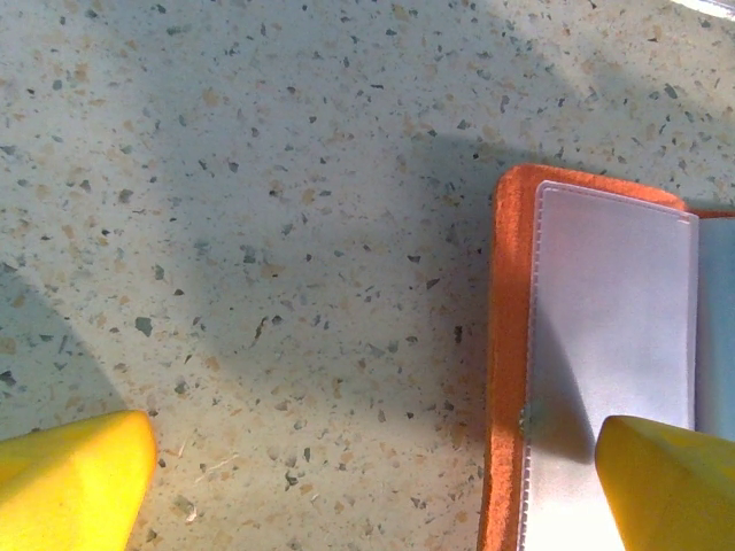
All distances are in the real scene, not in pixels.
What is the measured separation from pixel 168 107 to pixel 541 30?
0.100m

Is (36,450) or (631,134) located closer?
(36,450)

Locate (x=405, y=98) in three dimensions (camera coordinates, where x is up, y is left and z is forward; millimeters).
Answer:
(45, -10, 113)

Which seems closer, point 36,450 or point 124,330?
point 36,450

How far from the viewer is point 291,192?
10.6cm

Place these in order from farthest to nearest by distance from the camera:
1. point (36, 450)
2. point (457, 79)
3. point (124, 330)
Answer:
point (457, 79)
point (124, 330)
point (36, 450)

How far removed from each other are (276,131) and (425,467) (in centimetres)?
8.8

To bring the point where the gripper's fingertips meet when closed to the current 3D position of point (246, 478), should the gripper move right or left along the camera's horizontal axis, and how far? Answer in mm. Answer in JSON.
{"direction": "left", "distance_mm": 28}

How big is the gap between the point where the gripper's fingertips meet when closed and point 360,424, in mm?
13

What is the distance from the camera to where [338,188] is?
0.354 ft

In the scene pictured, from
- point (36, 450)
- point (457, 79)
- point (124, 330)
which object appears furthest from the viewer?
point (457, 79)

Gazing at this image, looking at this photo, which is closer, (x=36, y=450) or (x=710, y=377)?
(x=36, y=450)

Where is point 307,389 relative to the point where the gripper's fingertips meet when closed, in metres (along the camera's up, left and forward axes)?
(0.008, 0.015, 0.010)

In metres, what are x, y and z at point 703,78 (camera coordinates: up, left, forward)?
(0.059, -0.101, 0.133)

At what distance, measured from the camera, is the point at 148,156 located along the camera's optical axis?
10.0 centimetres

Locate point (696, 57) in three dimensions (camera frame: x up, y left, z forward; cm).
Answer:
(6.5, -9.9, 13.3)

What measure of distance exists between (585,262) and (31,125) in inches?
4.88

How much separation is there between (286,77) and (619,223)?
0.085 meters

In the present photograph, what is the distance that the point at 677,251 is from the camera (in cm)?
10.7

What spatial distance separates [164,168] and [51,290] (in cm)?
3.5

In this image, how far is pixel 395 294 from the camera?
0.109 meters

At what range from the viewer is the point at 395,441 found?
0.351 ft

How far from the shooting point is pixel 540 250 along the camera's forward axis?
0.315ft

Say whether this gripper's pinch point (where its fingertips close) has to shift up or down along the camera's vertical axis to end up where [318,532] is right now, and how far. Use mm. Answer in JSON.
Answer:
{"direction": "down", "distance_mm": 25}

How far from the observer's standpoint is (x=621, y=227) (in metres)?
0.102

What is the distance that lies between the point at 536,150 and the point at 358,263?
0.190ft

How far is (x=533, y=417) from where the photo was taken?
9.7 centimetres
